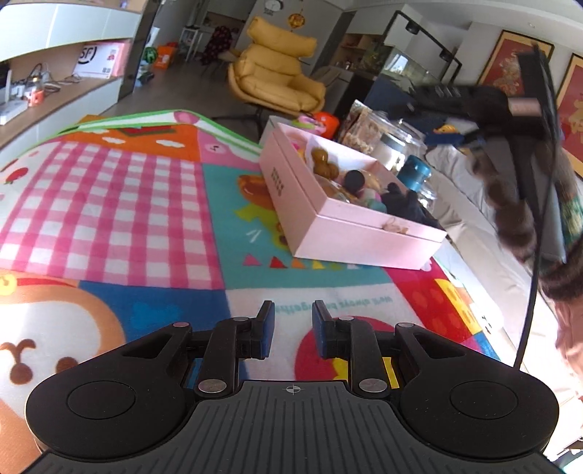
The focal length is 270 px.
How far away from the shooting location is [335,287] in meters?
0.247

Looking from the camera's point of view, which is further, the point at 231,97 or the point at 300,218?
the point at 231,97

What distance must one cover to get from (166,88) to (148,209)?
113.61 inches

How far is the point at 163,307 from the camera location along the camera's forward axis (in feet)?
0.518

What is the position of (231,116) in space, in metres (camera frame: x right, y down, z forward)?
(-0.511, -1.049, 2.132)

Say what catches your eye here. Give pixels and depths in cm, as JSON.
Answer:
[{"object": "colourful play mat", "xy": [127, 204], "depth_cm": 20.8}, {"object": "pink box", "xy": [310, 215], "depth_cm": 23.2}]

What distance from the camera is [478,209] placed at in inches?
63.64

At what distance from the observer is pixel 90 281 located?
14.1 cm

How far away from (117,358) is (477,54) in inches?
136.66

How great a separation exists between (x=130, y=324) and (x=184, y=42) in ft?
18.693

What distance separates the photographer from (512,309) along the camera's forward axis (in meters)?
0.923

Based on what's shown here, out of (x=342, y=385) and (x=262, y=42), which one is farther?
(x=262, y=42)

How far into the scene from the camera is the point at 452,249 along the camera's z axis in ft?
2.865

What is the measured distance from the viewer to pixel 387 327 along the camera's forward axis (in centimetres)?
23.1

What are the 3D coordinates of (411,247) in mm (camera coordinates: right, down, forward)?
(140, 10, 298)

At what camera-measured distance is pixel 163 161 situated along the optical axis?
0.287 meters

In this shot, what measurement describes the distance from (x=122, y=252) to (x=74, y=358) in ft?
0.293

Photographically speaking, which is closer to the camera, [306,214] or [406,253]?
[306,214]
